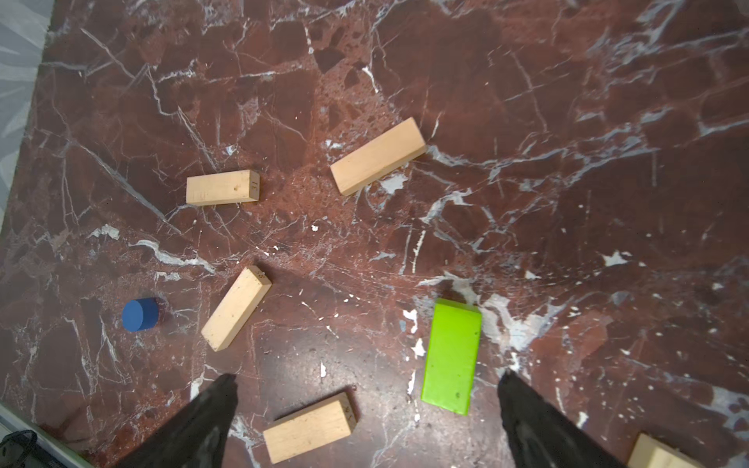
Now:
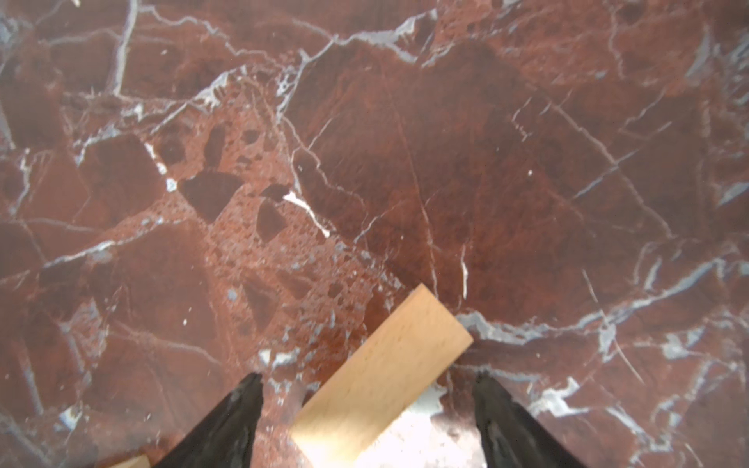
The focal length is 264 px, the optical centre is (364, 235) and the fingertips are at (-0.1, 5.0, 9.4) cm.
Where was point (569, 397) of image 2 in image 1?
[464, 197]
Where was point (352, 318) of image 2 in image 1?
[375, 134]
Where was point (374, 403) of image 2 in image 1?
[371, 162]
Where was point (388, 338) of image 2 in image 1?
[388, 135]
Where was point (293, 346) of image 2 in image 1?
[342, 141]
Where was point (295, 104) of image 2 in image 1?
[382, 23]
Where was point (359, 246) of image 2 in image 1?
[390, 100]
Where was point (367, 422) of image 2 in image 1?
[366, 169]
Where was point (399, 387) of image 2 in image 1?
[385, 157]
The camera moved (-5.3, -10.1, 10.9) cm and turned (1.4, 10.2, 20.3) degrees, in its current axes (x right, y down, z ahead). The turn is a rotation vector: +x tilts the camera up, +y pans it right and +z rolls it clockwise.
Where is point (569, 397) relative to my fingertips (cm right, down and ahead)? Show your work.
In image 1: (464, 197)
Lens distortion: small
With the camera's turn undone = (464, 197) rotated by (-1.4, -10.2, -20.3) degrees = (397, 182)
Shift in y = 182 − 397 = -215 px
Pixels from centre = 182 − 235 = -53 px
Depth = (focal length × move down − pixels from centre × move ahead) / shift = (264 × (-10.1) − (-53) × 10.9) / (-215) = (-2666.4 − (-577.7)) / (-215) = -2088.7 / (-215) = 9.7 cm
Right of the camera ≈ 7.6 cm
Down from the camera ≈ 5.6 cm
Offset = (right, down, depth) − fingertips = (7.6, 5.6, 9.7) − (-0.1, 5.0, 9.4) = (7.7, 0.6, 0.3) cm
Is that point where the fingertips would close? no
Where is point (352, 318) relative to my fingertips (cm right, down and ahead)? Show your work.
In image 1: (375, 134)
Lens distortion: small, but non-square pixels can throw off triangulation
Depth by eye ≈ 11.5 cm
Right of the camera ≈ -0.5 cm
Down from the camera ≈ 3.4 cm
Offset = (right, down, depth) − fingertips = (-0.5, 3.4, 11.5) − (-0.1, 5.0, 9.4) = (-0.4, -1.6, 2.1) cm
Is that point where the fingertips would close? no
